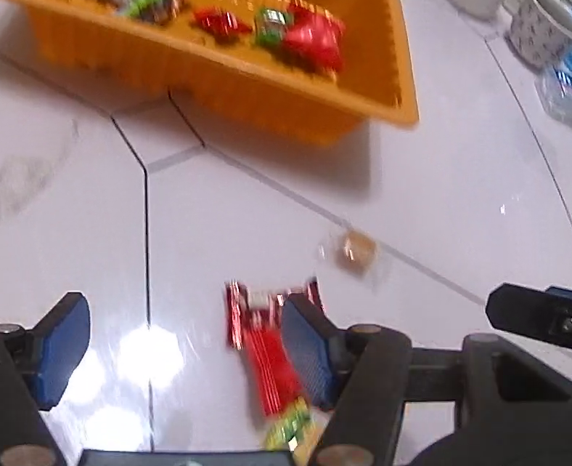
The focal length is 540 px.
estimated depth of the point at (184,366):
266 mm
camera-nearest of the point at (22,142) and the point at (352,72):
The point at (22,142)
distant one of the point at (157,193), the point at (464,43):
The point at (464,43)
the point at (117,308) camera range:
266 mm
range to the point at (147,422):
246 mm
